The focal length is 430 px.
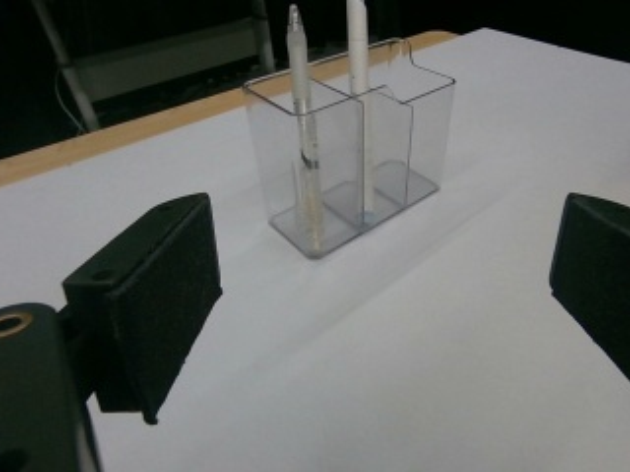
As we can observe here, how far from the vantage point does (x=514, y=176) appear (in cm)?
33.8

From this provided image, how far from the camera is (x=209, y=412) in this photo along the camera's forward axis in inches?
8.20

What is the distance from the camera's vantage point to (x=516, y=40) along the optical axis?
0.595 m

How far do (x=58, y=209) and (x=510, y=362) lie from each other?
0.345 meters

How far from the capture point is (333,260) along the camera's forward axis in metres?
0.282

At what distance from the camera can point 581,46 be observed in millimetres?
821

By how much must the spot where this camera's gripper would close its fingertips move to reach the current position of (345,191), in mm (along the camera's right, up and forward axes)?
(-1, 29, 153)

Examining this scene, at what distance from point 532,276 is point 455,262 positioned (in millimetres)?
47

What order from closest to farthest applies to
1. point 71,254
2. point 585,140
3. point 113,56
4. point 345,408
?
1. point 345,408
2. point 71,254
3. point 585,140
4. point 113,56

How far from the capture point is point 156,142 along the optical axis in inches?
17.05

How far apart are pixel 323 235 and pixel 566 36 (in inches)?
34.60

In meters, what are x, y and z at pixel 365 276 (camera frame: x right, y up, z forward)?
(0.032, -0.025, 0.268)

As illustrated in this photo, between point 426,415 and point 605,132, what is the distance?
13.44 inches

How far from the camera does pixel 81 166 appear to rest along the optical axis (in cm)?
40.6

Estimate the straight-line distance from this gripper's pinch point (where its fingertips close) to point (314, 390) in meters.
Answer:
0.127

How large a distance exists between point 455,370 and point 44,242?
292 mm

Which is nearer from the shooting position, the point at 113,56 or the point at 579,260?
the point at 579,260

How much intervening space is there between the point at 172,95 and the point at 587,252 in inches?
92.47

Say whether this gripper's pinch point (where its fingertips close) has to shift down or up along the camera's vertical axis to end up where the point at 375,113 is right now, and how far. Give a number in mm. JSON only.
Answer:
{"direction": "up", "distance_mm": 72}

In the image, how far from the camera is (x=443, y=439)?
18.5 centimetres

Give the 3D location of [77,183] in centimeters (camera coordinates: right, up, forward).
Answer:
(-20.1, 4.4, 38.2)

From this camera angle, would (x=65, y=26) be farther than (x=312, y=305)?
Yes

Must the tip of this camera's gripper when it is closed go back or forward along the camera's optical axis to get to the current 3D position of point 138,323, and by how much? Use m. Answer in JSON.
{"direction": "back", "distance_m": 0.037}

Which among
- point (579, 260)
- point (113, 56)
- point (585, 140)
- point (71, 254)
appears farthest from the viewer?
point (113, 56)

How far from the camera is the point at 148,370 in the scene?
77 millimetres

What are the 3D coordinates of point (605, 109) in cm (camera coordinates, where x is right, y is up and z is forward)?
(30.0, 13.2, 41.4)
